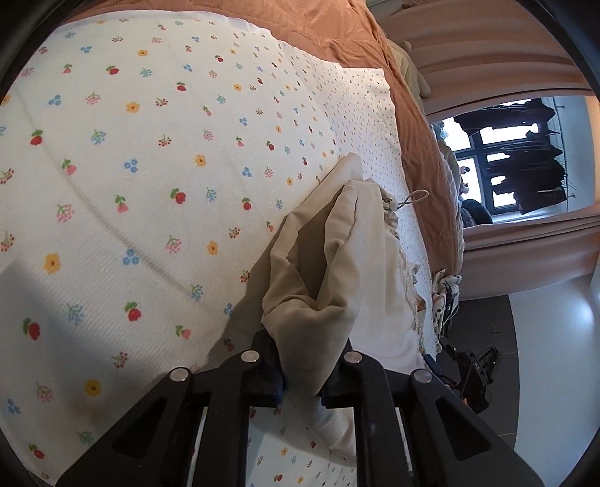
Let me know whether point (x=175, y=220) is farther from the camera than 2in.
a) Yes
b) No
a) Yes
distance camera point (x=260, y=346)
a) 0.7in
b) 1.2in
c) 2.0in
d) 3.4in
d) 3.4in
Which is further off, point (x=339, y=89) or point (x=300, y=88)?
a) point (x=300, y=88)
b) point (x=339, y=89)
b) point (x=339, y=89)
Guess how far point (x=233, y=296) is from the lens.
a) 6.3in
b) 4.2in
c) 2.8in
d) 1.9in
b) 4.2in
